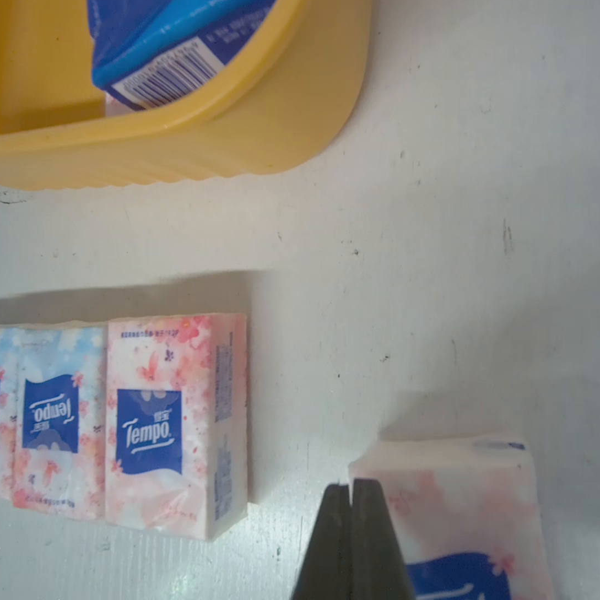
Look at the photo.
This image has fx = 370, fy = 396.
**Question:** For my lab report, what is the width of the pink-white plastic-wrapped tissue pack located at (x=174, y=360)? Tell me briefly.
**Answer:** About 53 mm, judging by the image.

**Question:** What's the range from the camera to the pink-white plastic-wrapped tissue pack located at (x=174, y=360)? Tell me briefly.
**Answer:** Approximately 134 mm.

